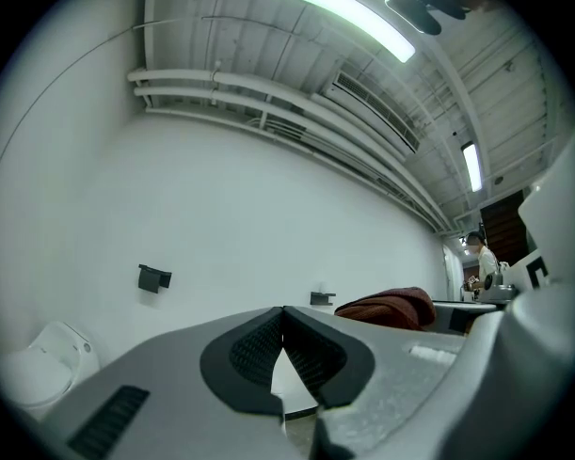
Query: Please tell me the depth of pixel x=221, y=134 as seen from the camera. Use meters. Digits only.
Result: 1.18
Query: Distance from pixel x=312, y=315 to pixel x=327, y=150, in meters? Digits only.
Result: 1.82
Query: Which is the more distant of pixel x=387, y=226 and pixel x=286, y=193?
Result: pixel x=387, y=226
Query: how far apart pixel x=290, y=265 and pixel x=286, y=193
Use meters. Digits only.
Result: 0.63
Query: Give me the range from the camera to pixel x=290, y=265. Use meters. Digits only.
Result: 1.03
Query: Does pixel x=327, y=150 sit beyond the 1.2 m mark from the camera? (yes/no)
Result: yes
